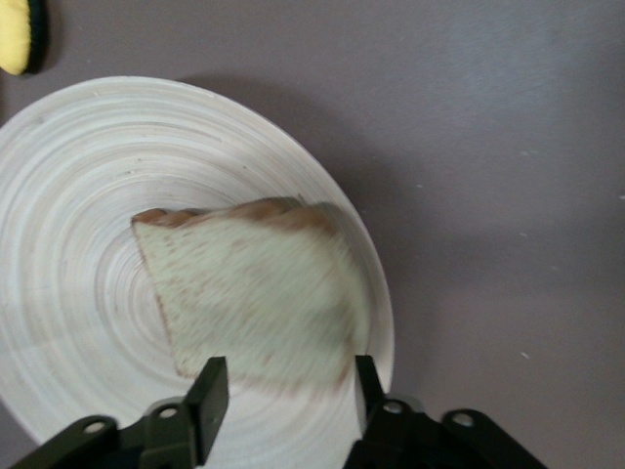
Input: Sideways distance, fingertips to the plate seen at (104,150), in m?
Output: 0.117 to the left
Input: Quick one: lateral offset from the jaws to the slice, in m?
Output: 0.019 to the left
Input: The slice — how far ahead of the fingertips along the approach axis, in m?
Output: 0.045
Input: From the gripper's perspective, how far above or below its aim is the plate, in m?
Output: 0.103 up
